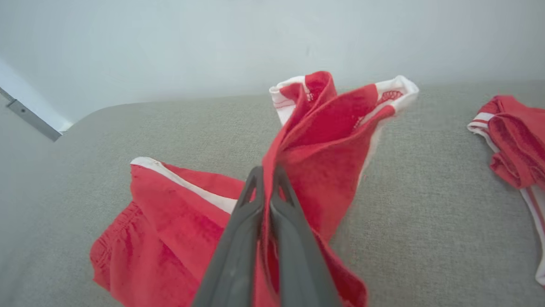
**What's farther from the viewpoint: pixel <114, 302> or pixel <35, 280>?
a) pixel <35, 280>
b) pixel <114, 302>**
a)

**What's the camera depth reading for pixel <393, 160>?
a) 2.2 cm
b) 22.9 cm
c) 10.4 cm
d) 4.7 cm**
b)

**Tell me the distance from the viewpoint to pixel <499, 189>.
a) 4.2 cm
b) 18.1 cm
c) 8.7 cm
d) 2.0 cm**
b)

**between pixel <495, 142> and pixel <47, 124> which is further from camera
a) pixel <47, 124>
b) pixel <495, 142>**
a)

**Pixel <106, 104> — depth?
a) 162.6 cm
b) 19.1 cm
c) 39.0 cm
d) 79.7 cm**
d)

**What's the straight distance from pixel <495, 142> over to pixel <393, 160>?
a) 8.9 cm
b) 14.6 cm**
a)

